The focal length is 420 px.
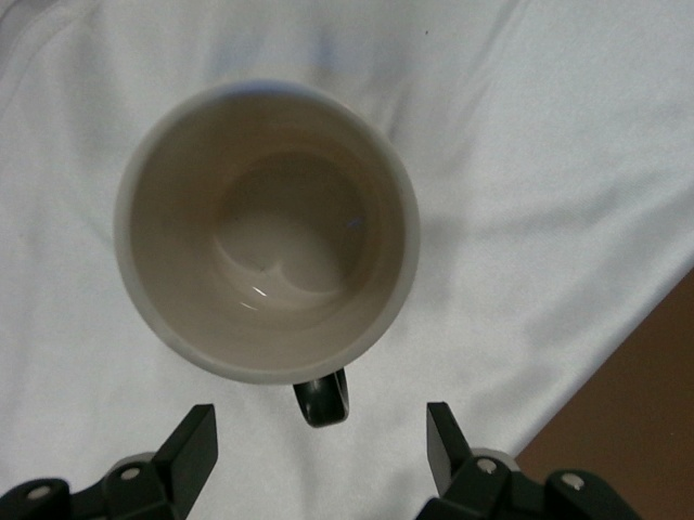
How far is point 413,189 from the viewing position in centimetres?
20.6

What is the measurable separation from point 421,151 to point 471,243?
0.175 ft

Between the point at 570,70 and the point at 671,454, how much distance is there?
0.728 feet

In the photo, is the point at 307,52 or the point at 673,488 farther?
the point at 673,488

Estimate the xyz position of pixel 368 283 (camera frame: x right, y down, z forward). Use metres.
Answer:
(0.009, 0.010, 0.204)

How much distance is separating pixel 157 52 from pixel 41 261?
119mm

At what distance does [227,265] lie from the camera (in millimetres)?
203

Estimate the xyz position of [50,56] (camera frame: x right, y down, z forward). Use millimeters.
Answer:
(-142, -97, 197)

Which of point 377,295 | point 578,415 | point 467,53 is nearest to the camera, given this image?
point 377,295

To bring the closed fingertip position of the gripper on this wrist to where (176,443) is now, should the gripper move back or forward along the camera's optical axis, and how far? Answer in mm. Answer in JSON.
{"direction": "back", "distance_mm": 40}

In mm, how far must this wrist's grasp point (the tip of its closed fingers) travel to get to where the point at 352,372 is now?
60

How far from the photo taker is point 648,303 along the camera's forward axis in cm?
22.3

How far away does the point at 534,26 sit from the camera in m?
0.206

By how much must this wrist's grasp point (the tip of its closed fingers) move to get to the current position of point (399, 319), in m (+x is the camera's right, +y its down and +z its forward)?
(0.037, -0.030, 0.056)

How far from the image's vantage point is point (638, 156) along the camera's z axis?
214mm

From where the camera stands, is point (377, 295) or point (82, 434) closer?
point (377, 295)

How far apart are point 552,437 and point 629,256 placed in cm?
10.8

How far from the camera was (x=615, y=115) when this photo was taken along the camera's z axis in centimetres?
21.2

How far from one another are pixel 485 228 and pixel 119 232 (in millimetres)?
165

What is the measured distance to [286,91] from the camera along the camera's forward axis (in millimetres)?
133

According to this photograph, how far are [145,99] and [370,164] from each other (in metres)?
0.113

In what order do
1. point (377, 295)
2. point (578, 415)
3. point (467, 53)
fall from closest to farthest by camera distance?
point (377, 295), point (467, 53), point (578, 415)

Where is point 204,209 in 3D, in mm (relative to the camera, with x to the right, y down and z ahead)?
(-67, -24, 193)

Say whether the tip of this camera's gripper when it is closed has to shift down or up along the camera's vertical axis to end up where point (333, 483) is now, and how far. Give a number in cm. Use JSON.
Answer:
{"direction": "down", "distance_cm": 6.2}

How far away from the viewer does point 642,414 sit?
0.236 metres

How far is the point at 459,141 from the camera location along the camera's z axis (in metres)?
0.211
